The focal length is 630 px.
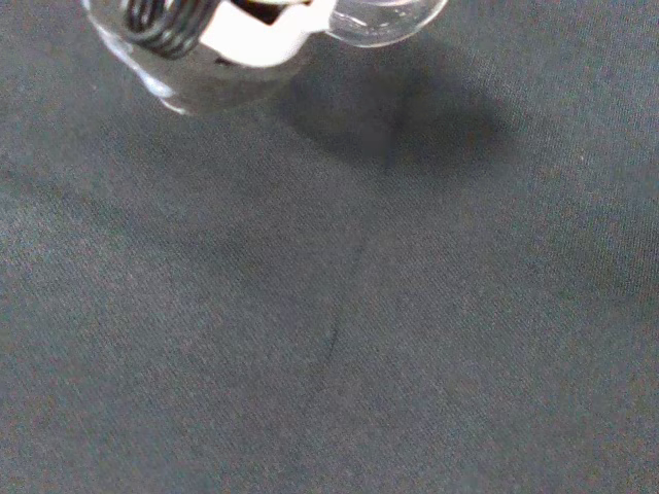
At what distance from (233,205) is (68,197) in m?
0.037

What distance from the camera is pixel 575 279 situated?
152mm

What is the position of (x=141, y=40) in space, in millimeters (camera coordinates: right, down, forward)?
(-29, -31, 95)

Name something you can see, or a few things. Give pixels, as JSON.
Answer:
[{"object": "weighing funnel", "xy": [386, 13]}]

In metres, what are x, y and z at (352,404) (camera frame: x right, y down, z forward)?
(0.004, 0.034, 0.135)

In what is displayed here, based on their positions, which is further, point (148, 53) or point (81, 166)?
point (81, 166)

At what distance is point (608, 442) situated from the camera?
0.455ft

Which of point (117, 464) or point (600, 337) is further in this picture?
point (600, 337)

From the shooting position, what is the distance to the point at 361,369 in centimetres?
13.8

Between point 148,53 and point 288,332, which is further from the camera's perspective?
point 288,332

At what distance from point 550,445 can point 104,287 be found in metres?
0.102

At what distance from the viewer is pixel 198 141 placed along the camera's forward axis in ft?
0.502

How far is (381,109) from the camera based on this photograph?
163 mm

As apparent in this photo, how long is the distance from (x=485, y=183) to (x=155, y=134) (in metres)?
0.082

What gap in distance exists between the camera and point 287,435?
13.1 cm

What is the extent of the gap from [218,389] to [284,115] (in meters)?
0.069

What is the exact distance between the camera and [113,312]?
13.6 centimetres

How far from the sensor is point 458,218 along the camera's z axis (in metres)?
0.154
